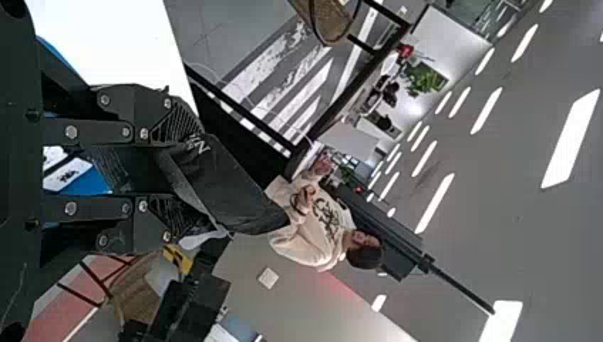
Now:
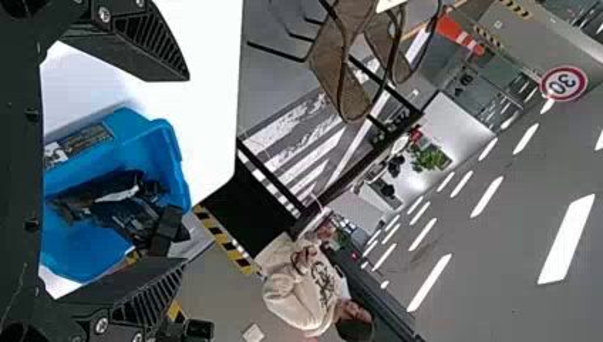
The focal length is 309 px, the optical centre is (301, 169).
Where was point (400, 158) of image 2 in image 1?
[394, 85]
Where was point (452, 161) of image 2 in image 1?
[449, 80]
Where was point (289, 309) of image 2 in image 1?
[297, 250]
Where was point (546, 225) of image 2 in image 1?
[549, 130]
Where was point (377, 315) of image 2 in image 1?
[385, 241]
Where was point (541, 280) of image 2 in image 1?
[544, 184]
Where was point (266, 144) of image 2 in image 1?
[249, 89]
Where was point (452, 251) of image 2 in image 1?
[455, 170]
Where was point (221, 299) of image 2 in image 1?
[232, 250]
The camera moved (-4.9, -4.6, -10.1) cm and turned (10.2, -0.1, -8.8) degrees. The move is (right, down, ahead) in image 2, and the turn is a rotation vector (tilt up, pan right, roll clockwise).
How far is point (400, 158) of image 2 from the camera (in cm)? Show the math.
In image 1: (394, 85)
Lens distortion: small
Without the rotation = (394, 85) rotated by (-10.2, 0.1, 8.8) degrees = (399, 156)
Shift in y = 156 - 158 = -2 px, too small to triangulate
Depth: about 923.3 cm
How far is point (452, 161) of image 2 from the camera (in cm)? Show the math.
In image 1: (449, 80)
Lens distortion: small
Without the rotation = (449, 80) rotated by (-10.2, 0.1, 8.8) degrees = (453, 160)
Shift in x = 453 - 452 = 1 px, too small to triangulate
Depth: about 964.9 cm
